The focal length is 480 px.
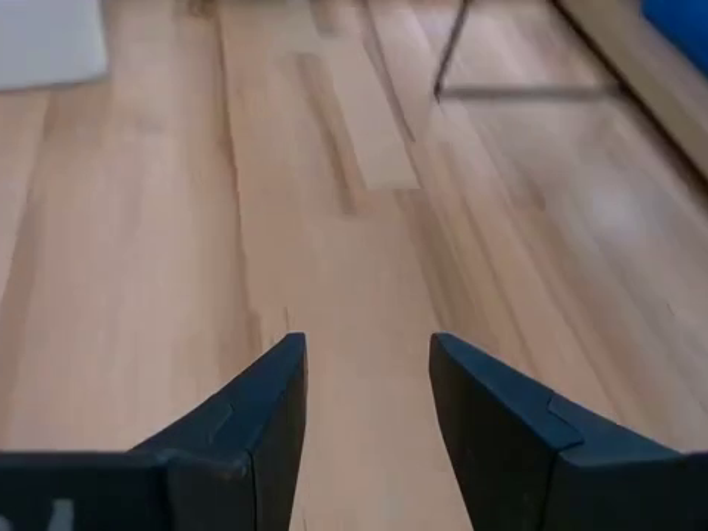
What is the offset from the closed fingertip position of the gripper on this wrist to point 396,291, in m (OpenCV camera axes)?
(0.021, -0.003, 0.199)

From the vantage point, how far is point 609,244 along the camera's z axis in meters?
0.363

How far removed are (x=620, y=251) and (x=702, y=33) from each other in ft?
0.601

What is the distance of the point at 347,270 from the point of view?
0.311 m

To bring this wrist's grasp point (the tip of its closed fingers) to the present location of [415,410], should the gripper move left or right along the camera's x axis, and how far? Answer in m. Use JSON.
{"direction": "right", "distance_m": 0.028}

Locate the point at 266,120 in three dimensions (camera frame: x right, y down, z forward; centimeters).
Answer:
(-7.1, -11.7, 38.6)

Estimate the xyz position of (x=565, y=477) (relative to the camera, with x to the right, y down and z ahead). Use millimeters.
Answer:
(25, 25, 58)

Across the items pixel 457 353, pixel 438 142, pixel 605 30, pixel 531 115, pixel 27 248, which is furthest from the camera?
pixel 531 115

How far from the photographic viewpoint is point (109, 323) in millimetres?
264

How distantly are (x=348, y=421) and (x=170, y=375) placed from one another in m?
0.098

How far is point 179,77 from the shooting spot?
1.317 ft

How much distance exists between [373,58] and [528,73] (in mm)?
157

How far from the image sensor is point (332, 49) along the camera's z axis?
0.460 m

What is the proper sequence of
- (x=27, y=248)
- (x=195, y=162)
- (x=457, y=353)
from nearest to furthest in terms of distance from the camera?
(x=457, y=353) < (x=27, y=248) < (x=195, y=162)

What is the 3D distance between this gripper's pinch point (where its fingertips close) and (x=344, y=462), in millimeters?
155

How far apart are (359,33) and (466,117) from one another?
15.0cm

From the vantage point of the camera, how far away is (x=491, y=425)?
3.01 inches

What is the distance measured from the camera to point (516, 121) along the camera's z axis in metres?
0.435

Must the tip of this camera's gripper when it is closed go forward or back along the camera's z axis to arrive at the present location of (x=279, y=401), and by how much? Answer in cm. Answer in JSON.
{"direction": "back", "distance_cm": 3.7}

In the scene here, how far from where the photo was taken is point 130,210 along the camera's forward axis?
31.2cm

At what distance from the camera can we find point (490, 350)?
29.4 cm

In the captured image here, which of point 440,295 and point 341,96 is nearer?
point 440,295

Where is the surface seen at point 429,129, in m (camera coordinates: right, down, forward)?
(0.064, -0.115, 0.411)

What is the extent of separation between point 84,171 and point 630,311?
0.383 metres

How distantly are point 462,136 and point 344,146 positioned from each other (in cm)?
10.4

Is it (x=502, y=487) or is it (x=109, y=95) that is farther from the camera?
(x=109, y=95)

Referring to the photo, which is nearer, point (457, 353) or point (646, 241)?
point (457, 353)
